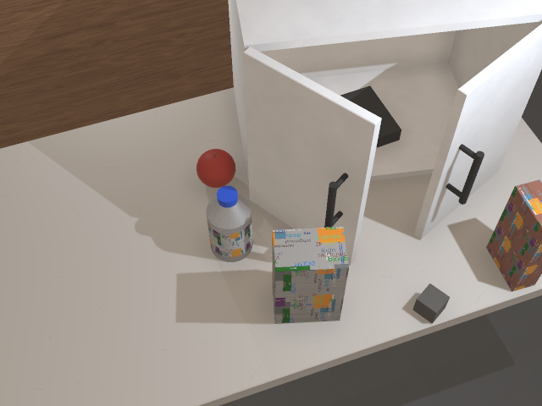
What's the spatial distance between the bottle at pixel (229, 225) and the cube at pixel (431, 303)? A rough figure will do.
12 inches
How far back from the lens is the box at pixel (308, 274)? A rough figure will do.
36 inches
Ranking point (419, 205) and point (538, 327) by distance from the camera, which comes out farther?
point (538, 327)
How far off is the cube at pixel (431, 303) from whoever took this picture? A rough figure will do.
40 inches
